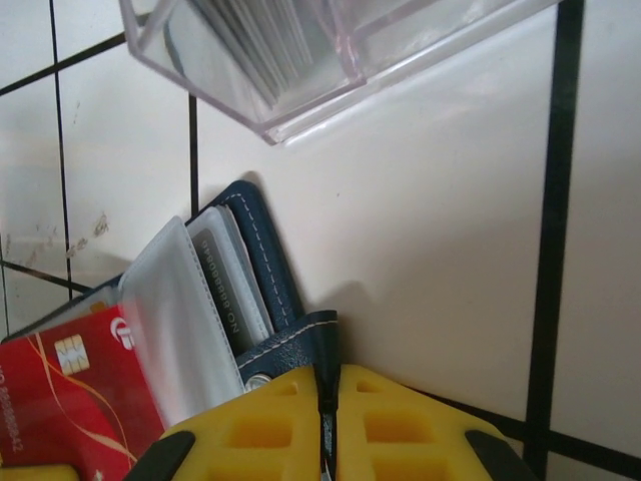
Query: Suppose something hits the red credit card at 78,408 on the side opposite the wallet at 196,368. Does the red credit card at 78,408 move right or left in the image? Return JSON.
Result: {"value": "right"}
Query: Would at least one of these be false in the camera view: 'the red credit card at 78,408 is right of the gripper', 'the gripper is left of the red credit card at 78,408'? Return JSON.
Result: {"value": "yes"}
Query: Which side edge, left or right, could the wallet at 196,368 reach only after the longer sideways trip? Return JSON.
Result: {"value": "right"}
